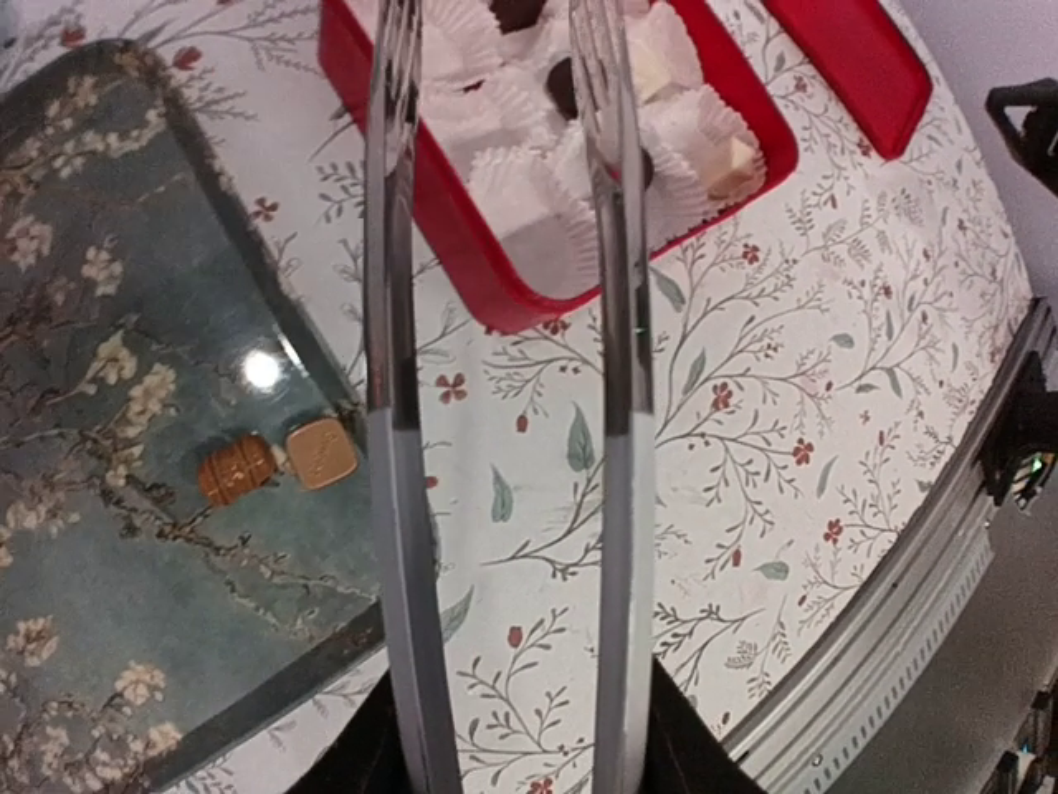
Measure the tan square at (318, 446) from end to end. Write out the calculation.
Physical size ≈ 2.4 cm
Endpoints: (308, 426), (335, 481)
Size in pixels = √((335 − 308)² + (481 − 426)²) = 61 px
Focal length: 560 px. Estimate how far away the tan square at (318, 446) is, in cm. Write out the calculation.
Depth = focal length × physical size ÷ size in pixels = 560 × 2.4 ÷ 61 = 22.0 cm
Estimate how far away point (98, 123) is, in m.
0.187
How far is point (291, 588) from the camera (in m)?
0.210
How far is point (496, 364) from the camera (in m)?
0.251
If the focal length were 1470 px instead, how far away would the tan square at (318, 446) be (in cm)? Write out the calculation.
Depth = focal length × physical size ÷ size in pixels = 1470 × 2.4 ÷ 61 = 57.8 cm
